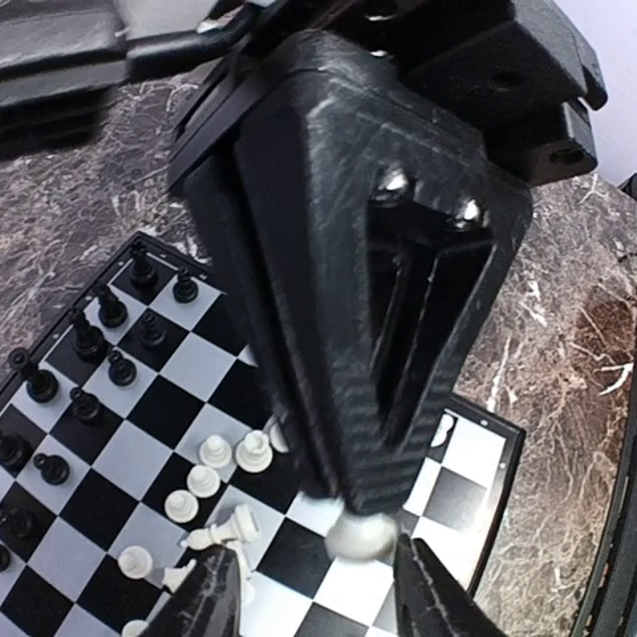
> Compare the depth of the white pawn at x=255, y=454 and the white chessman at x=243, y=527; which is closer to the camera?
the white chessman
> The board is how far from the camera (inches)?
9 in
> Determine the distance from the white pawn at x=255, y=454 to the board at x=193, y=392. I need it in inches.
2 in
